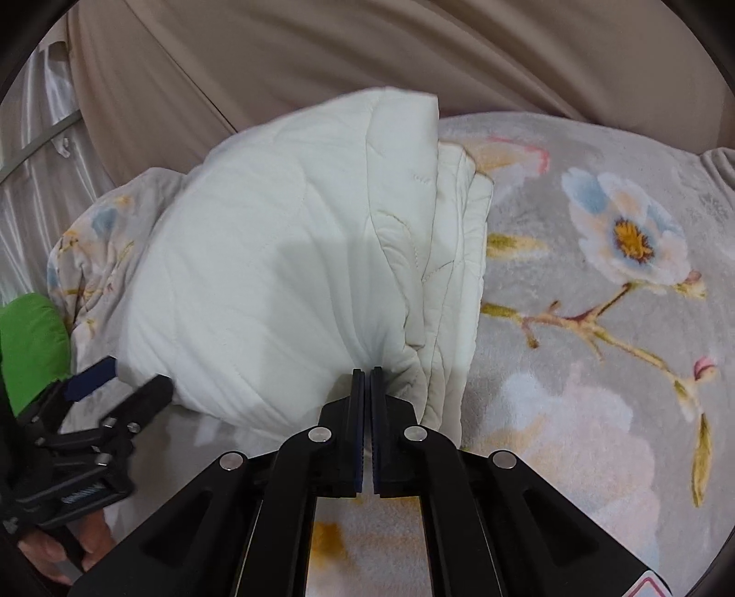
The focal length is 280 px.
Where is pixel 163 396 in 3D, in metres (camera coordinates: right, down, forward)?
(-0.113, 0.048, 0.120)

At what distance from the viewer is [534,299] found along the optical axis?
18.6 cm

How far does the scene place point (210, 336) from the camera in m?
0.13

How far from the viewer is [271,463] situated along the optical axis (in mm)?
69

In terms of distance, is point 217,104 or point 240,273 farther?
point 217,104

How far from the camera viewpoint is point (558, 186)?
0.726 feet

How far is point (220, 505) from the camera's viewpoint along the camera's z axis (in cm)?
4.7

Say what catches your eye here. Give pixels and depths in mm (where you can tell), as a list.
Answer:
- floral blanket [597,276]: 177 mm
- stacked layers [455,257]

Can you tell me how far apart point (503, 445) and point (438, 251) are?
0.12m

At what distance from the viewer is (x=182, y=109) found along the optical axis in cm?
37.6

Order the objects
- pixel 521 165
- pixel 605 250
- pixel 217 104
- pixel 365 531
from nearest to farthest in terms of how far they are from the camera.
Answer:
pixel 365 531, pixel 605 250, pixel 521 165, pixel 217 104

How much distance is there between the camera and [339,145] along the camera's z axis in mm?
144

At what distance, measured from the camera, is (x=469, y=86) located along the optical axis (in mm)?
303

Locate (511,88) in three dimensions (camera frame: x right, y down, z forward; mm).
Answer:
(211, -328, 286)

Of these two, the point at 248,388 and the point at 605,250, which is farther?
the point at 605,250

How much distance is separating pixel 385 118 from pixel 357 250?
0.315 feet

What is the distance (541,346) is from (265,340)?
16.9cm

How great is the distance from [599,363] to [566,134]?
0.32m
